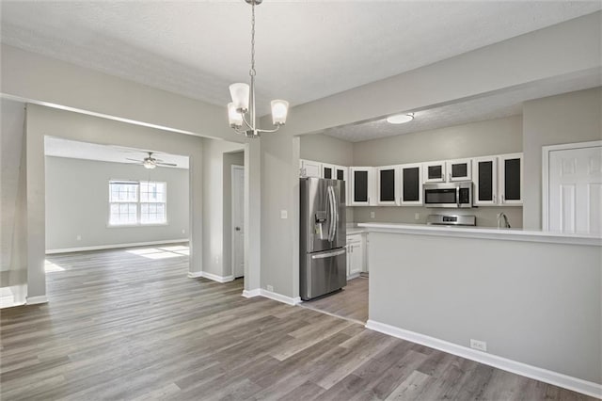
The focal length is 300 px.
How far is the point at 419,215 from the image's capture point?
5.90m

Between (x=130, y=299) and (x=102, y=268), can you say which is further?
(x=102, y=268)

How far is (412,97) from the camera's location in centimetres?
312

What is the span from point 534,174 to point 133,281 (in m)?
6.67

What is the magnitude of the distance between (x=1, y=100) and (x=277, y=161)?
11.9 feet

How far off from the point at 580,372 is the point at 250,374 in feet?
8.43

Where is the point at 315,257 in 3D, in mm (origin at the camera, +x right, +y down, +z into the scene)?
(219, 855, 4504)

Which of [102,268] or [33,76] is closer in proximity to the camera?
[33,76]

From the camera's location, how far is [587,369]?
89.0 inches

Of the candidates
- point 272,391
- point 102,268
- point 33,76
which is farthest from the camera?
point 102,268

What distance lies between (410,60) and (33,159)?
5.17m

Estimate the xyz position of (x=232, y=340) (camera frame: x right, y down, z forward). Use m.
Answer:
(-0.72, 1.47, 3.16)

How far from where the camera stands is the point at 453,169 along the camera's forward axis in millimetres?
5219

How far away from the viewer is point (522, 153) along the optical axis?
4.43 m

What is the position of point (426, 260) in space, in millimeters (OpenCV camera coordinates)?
(1281, 609, 3061)

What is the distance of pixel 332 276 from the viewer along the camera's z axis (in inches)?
188

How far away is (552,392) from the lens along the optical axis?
7.38 ft

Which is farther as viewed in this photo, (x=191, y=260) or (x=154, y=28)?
(x=191, y=260)

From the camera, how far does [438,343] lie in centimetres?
295

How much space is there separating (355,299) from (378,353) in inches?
64.5

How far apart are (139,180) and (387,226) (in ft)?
31.3

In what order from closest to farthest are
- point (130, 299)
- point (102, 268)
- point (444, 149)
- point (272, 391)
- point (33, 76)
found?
point (272, 391) → point (33, 76) → point (130, 299) → point (444, 149) → point (102, 268)

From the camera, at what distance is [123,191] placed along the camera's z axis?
10039mm
